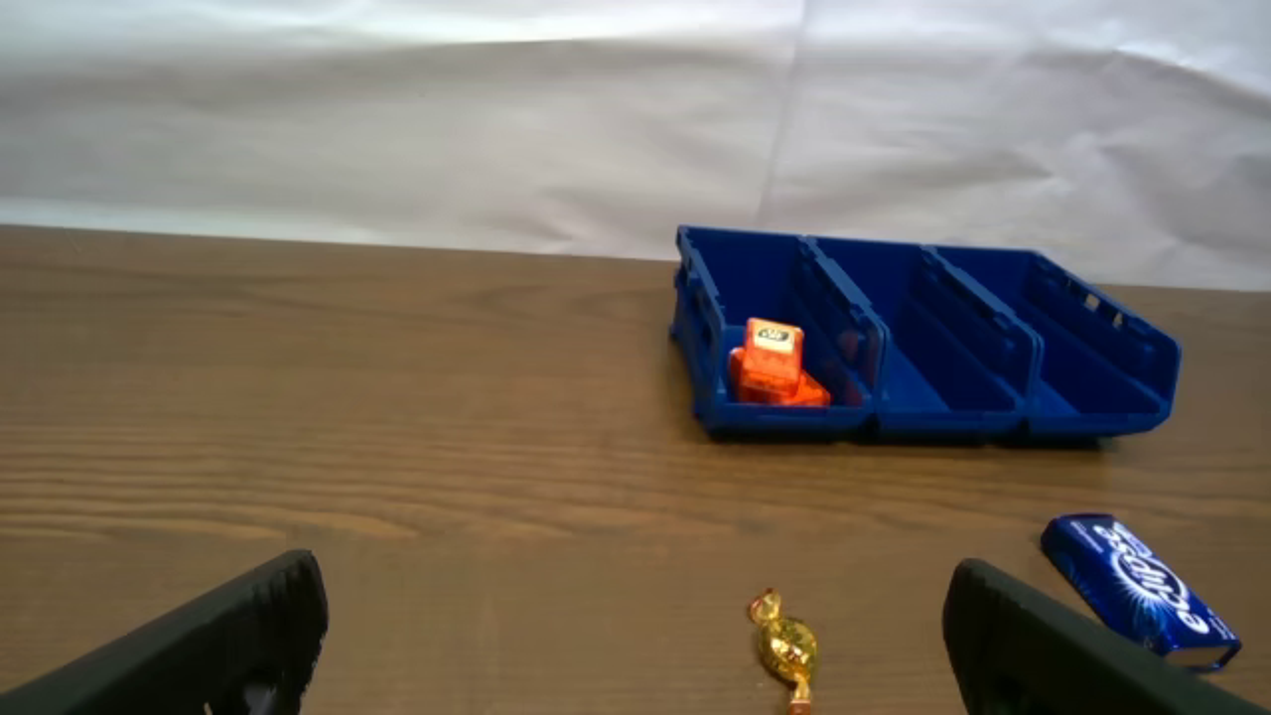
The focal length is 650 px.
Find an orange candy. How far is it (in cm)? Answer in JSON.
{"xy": [771, 366], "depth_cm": 39.4}
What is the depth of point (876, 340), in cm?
37.2
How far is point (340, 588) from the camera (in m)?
0.282
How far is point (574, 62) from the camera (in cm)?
52.1
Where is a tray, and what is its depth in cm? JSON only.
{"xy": [934, 298], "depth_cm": 47.3}
